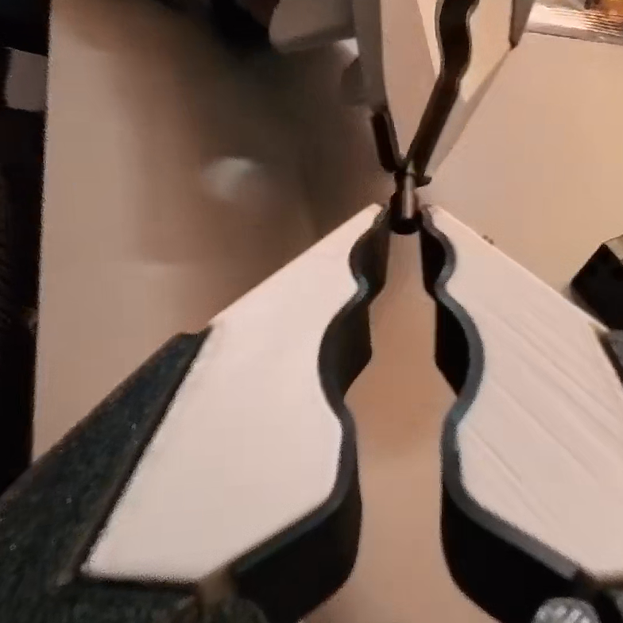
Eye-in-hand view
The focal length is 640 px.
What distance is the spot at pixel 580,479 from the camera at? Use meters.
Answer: 0.071 m
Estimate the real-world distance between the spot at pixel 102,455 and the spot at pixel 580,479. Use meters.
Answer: 0.056 m
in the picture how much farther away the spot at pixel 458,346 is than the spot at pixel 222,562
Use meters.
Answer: 0.031 m
